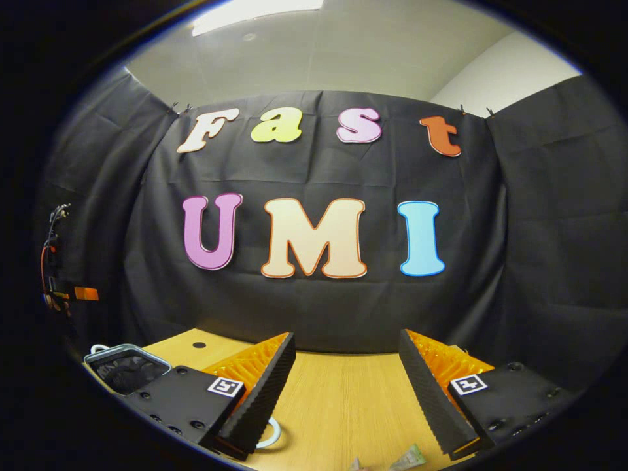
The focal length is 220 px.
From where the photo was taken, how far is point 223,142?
2.723 feet

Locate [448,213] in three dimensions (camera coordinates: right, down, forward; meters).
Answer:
(0.525, -0.103, 0.701)

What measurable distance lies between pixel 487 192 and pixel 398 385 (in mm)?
950

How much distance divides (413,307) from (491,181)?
756mm

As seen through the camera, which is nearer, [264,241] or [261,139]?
[264,241]

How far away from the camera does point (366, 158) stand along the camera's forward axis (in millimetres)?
773

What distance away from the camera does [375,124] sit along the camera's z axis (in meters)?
0.792

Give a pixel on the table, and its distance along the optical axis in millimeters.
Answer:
[342,399], 398 millimeters

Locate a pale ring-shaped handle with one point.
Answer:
(270, 435)

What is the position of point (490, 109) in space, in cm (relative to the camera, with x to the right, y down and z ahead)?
(104.0, -93.1, 71.2)

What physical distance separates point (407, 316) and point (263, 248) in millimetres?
590

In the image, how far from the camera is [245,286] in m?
0.712

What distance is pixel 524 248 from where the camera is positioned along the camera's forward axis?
56.3 centimetres

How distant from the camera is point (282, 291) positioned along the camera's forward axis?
70.2 centimetres

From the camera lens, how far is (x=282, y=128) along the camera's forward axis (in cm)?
82.5

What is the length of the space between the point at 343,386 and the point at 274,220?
66.1 centimetres

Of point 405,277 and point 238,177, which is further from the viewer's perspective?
point 238,177

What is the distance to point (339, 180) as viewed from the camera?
764 millimetres
